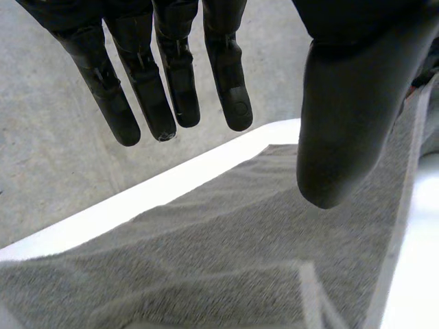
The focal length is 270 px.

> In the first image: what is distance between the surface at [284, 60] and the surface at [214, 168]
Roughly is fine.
76 centimeters
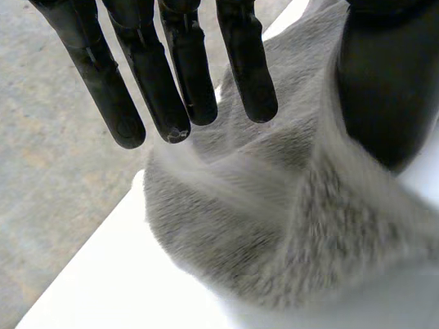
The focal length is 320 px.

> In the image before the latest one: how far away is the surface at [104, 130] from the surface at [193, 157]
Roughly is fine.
27 centimeters
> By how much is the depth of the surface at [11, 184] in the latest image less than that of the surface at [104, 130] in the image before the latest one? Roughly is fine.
13 centimeters
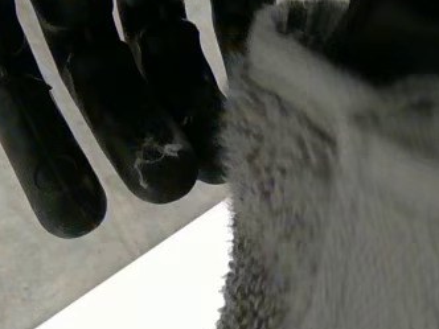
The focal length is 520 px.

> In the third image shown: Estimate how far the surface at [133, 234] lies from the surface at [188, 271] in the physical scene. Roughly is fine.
16 centimeters
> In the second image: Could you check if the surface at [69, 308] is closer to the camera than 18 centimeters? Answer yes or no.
No
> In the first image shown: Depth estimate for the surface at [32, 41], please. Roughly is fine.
55 centimeters
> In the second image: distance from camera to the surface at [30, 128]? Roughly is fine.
53 centimeters
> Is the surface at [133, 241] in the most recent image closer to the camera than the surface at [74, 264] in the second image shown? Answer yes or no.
No
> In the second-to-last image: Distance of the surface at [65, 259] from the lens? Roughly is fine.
55 centimeters
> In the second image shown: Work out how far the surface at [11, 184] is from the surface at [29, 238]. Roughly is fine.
9 centimeters
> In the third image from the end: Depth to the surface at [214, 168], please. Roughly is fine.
65 centimeters
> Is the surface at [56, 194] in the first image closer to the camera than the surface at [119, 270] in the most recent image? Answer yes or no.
Yes
